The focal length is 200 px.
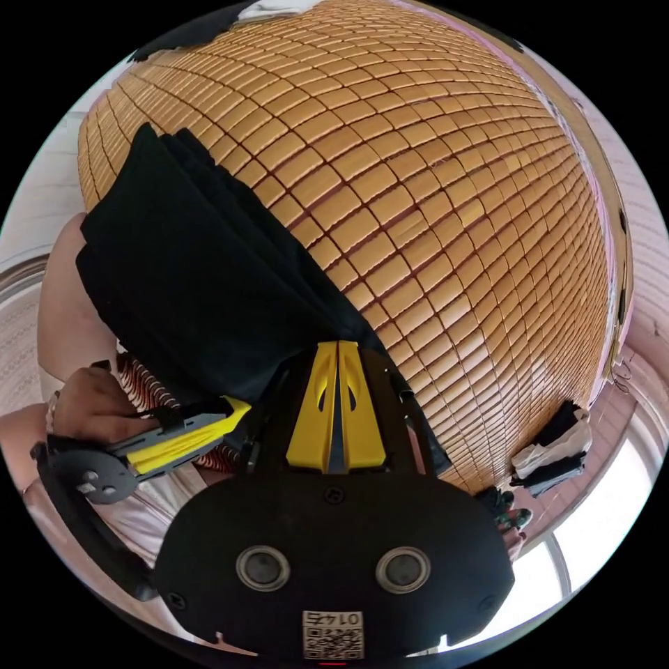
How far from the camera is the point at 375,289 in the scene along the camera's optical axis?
0.180 meters

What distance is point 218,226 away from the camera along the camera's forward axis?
0.446 ft

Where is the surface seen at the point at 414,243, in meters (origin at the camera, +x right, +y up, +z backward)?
(0.075, 0.095, -0.167)

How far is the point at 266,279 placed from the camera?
0.521 ft

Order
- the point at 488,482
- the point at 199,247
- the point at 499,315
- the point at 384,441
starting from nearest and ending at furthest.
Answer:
the point at 384,441, the point at 199,247, the point at 499,315, the point at 488,482

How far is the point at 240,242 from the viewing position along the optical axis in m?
0.144

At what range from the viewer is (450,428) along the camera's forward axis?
269 mm

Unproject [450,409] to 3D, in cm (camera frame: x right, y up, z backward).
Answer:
(16.9, -10.1, -25.3)

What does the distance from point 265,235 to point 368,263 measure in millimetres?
97

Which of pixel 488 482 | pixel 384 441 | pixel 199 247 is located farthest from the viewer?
pixel 488 482

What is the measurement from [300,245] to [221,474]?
0.427 metres

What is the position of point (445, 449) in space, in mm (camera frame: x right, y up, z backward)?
(196, -194, -290)

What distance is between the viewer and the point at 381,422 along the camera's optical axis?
0.071 meters

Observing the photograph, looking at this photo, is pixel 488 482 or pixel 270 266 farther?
pixel 488 482

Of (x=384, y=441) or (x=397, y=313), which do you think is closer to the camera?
(x=384, y=441)

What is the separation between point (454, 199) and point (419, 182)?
0.045 m

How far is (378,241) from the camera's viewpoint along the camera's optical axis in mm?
164

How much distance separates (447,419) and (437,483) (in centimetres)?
26.9

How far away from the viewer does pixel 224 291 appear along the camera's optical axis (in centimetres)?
15.8

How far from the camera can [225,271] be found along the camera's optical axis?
151mm

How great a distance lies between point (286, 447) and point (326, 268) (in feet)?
0.489

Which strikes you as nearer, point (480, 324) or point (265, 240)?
point (265, 240)
